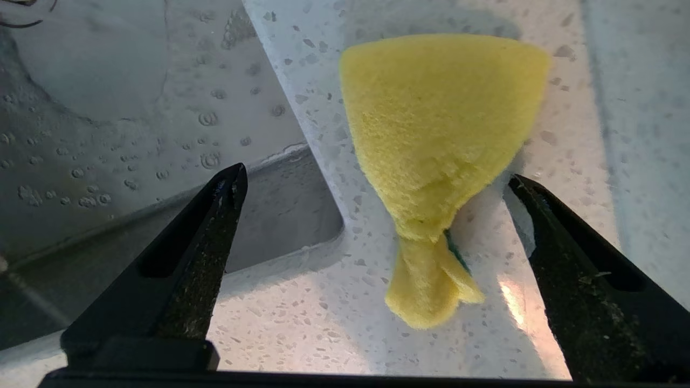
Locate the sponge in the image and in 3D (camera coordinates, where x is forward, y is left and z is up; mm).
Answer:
(436, 140), at (107, -28, 16)

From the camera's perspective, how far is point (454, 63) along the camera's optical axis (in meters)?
0.103

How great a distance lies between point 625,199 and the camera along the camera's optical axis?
0.123 m

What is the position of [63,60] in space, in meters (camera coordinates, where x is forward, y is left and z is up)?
(0.353, 0.291, 0.137)

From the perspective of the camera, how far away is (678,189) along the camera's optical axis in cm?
9.9

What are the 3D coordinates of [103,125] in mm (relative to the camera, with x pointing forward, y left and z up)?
(365, 259, 72)

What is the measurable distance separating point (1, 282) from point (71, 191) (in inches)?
5.84

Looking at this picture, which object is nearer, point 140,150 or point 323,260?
point 323,260

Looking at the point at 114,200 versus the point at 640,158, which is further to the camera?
the point at 114,200

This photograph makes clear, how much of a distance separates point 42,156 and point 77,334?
434 mm

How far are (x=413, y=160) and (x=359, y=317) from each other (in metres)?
0.084

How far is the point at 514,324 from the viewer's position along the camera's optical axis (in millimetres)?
153

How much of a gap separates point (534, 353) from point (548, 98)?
116 millimetres

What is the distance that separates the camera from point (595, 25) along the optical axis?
10.5 cm

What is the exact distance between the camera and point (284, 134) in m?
0.352

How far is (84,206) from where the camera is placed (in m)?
0.394

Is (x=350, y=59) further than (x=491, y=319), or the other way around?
(x=491, y=319)

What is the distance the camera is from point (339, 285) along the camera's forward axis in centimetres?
15.2
